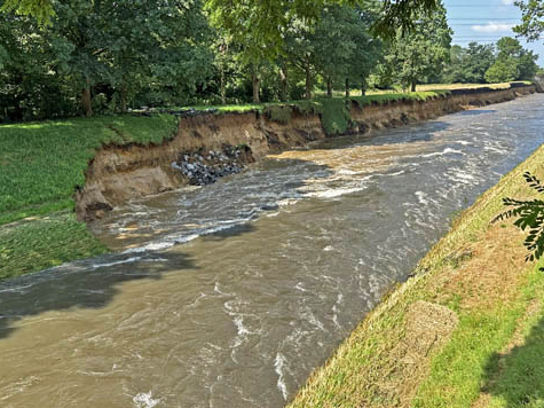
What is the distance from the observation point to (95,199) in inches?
707

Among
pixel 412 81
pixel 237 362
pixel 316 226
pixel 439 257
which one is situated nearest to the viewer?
pixel 237 362

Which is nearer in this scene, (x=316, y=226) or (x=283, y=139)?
(x=316, y=226)

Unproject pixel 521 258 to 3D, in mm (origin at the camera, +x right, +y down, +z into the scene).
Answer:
(4963, 1080, 8337)

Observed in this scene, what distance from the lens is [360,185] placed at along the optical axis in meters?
21.2

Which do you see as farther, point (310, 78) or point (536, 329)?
point (310, 78)

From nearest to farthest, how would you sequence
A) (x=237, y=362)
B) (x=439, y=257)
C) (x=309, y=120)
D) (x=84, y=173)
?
(x=237, y=362) < (x=439, y=257) < (x=84, y=173) < (x=309, y=120)

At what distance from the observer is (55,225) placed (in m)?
13.8

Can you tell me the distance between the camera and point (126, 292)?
10.3m

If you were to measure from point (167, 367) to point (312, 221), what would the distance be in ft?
29.0

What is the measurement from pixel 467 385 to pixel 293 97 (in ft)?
148

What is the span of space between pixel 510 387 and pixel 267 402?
11.3ft

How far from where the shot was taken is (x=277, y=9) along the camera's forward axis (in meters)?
6.18

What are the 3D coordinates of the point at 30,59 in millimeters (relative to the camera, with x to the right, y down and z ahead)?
(-11079, -6661, 20144)

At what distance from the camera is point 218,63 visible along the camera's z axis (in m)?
34.1

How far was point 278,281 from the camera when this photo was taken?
35.1ft

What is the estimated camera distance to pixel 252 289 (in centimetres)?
1033

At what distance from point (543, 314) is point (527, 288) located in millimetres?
1081

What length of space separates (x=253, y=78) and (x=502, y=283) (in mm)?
32077

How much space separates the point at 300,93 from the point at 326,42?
1366 centimetres

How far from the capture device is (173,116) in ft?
84.2

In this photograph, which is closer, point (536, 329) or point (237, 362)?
point (536, 329)

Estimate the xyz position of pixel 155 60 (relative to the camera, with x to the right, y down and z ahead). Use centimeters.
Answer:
(-600, -742, 2238)
